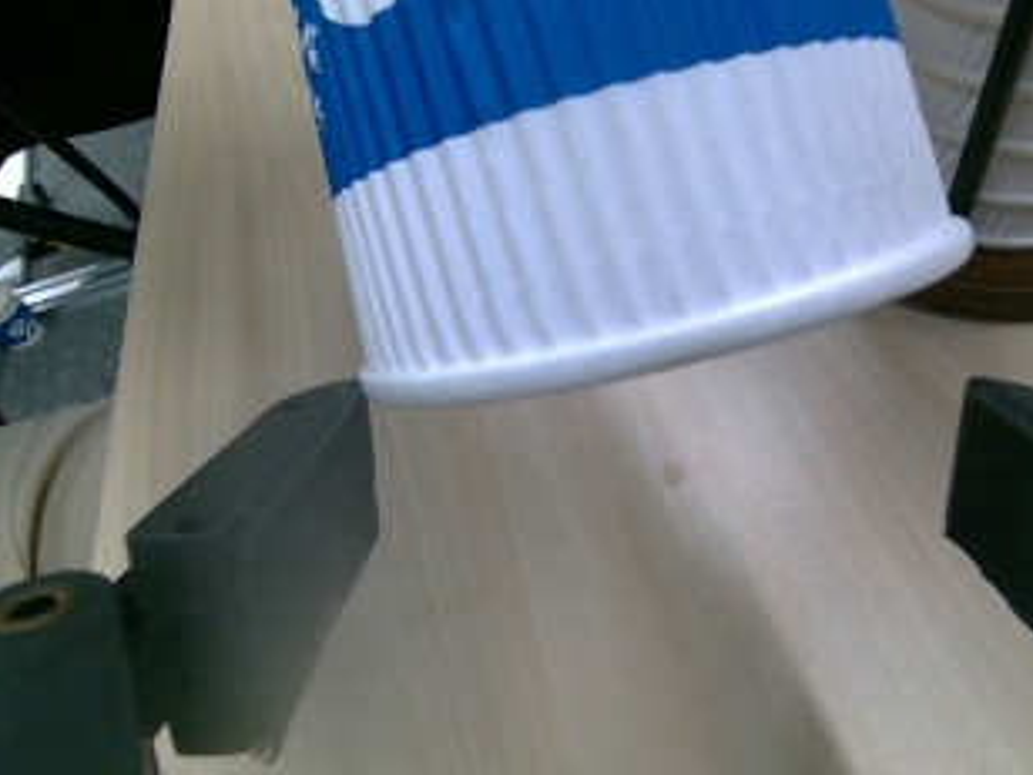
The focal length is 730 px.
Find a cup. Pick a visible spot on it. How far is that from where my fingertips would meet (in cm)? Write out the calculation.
Where the fingertips would meet: at (653, 414), depth ≈ 11.2 cm
Cup: at (608, 172), depth ≈ 6.0 cm
Forward = object depth − fingertip depth = 6.0 − 11.2 = -5.2 cm
Right of the fingertips ≈ -0.8 cm
Down from the fingertips ≈ -2.3 cm
Straight-line distance = √(forward² + right² + down²) = √((-5.2)² + (-0.8)² + (-2.3)²) = 5.7 cm
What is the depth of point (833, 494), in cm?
17.2
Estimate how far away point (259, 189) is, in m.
0.276
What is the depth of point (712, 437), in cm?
18.6
